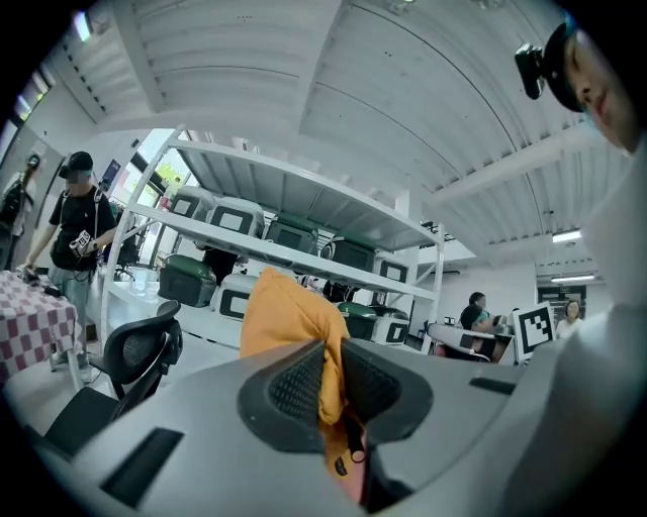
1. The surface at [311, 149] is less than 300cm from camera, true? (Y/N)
Y
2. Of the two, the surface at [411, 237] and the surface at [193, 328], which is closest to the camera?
the surface at [193, 328]
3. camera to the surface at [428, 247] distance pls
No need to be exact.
361cm
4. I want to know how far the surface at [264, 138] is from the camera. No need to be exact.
124cm
